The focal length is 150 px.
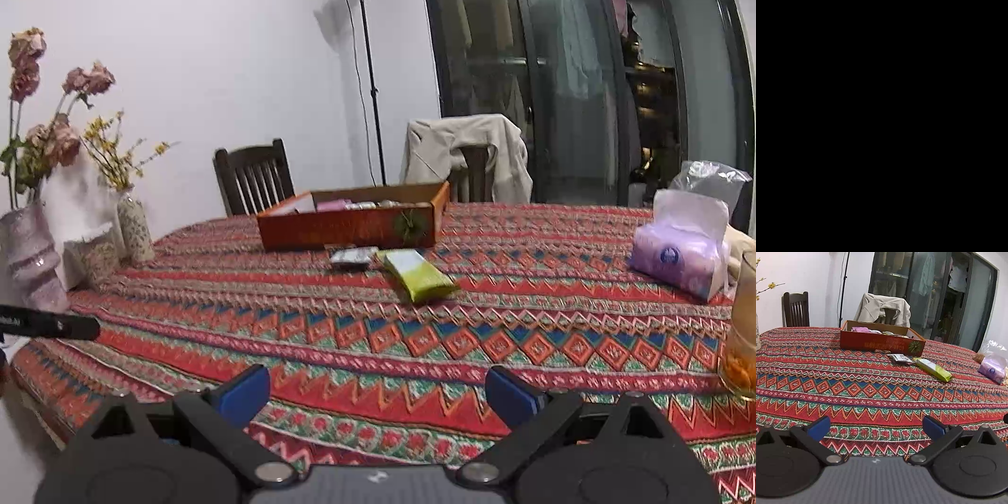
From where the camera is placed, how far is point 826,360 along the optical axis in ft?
1.406

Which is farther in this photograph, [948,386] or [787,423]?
[948,386]

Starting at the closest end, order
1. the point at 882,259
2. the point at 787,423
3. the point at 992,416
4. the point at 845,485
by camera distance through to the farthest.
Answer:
the point at 845,485
the point at 787,423
the point at 992,416
the point at 882,259

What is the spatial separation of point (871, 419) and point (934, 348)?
60.4cm

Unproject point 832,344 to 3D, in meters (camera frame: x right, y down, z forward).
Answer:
(-0.200, -0.135, 0.547)

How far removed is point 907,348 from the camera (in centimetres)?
55.5

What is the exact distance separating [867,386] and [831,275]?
200.4 cm

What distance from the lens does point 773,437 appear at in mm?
63

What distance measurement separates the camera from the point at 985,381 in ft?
1.652

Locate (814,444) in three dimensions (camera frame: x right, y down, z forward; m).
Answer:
(-0.037, 0.037, 0.067)

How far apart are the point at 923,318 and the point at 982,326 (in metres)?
1.309

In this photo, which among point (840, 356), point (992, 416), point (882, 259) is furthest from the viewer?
point (882, 259)

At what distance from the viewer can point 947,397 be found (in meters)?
0.364

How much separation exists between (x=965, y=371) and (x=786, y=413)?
635 millimetres

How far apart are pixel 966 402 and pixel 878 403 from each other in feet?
0.828

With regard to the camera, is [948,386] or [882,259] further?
[882,259]

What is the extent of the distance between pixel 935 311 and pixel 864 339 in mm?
2122

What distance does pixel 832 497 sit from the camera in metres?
0.035

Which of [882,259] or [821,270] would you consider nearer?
[821,270]

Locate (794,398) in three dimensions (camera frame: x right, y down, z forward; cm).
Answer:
(-18.4, 4.3, 26.4)

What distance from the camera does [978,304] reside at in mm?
2023

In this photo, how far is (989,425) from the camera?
284 mm

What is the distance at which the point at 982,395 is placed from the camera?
40.4cm
